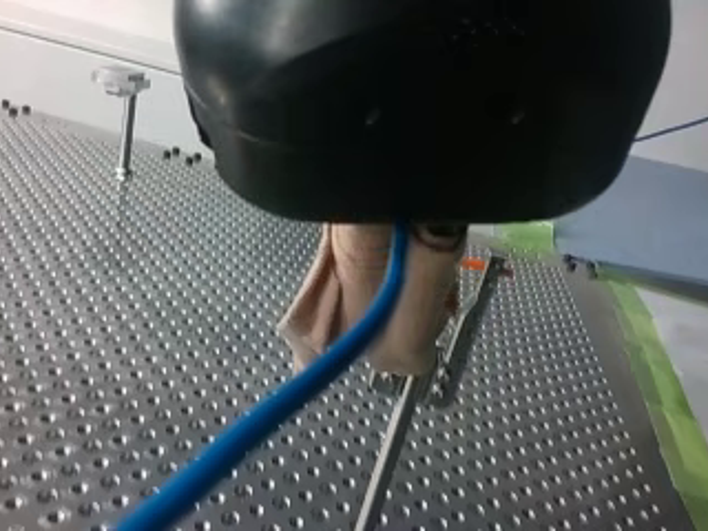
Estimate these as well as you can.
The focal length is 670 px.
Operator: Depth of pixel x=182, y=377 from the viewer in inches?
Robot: It's about 16.2 in away.
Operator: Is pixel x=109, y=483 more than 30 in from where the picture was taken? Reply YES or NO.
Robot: NO
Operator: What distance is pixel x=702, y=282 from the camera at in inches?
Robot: Its depth is about 33.6 in.
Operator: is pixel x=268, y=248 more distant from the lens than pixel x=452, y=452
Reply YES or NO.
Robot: YES
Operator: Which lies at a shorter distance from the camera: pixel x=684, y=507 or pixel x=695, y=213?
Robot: The closer one is pixel x=684, y=507.
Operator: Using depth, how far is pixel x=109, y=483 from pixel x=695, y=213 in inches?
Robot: Looks like 39.4 in.
